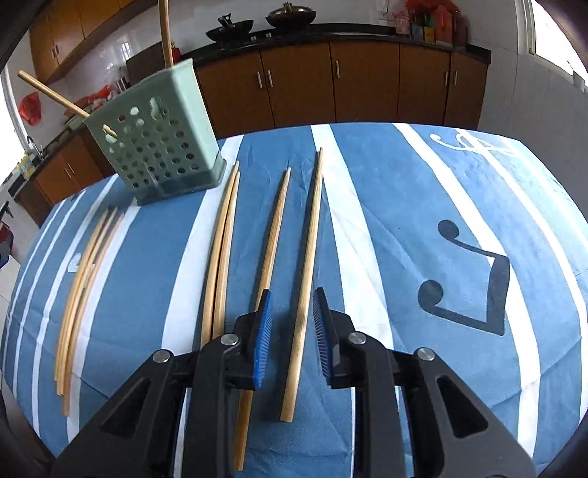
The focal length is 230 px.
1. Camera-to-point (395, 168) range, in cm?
22.7
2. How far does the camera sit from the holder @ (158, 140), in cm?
18.5
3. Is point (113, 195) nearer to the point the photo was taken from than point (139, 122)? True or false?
False
